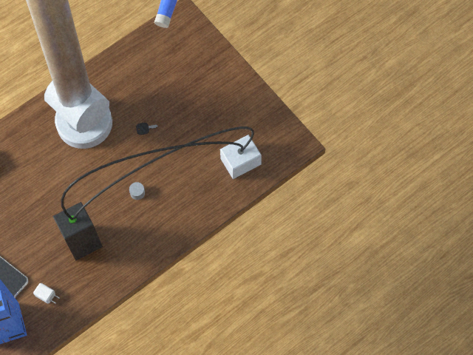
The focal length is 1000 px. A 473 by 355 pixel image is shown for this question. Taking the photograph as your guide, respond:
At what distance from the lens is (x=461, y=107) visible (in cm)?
321.0

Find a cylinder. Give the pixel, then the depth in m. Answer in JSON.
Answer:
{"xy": [137, 191], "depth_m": 2.132}

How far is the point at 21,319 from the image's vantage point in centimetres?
203.2

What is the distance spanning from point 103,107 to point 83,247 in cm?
30.0

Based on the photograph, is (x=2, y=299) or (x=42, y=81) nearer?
(x=2, y=299)

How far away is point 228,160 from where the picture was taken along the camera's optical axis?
6.965 ft

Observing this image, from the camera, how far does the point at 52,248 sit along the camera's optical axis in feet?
6.91

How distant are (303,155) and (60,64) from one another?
0.58 metres

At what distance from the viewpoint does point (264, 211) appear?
10.104ft

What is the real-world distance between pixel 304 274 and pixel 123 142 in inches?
38.92

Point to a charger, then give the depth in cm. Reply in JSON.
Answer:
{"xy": [45, 293], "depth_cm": 204.5}

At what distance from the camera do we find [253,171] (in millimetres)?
2171

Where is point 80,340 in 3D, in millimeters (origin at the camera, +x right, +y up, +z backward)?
(-457, -479, -2928)

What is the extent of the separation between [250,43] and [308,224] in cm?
66.4

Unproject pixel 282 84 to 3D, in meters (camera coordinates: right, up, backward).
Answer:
(0.151, 0.303, -3.250)

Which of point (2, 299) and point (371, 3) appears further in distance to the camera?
point (371, 3)

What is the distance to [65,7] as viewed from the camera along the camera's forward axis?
1.77 meters

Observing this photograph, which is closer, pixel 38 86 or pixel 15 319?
pixel 15 319

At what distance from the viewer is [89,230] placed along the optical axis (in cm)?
199.3
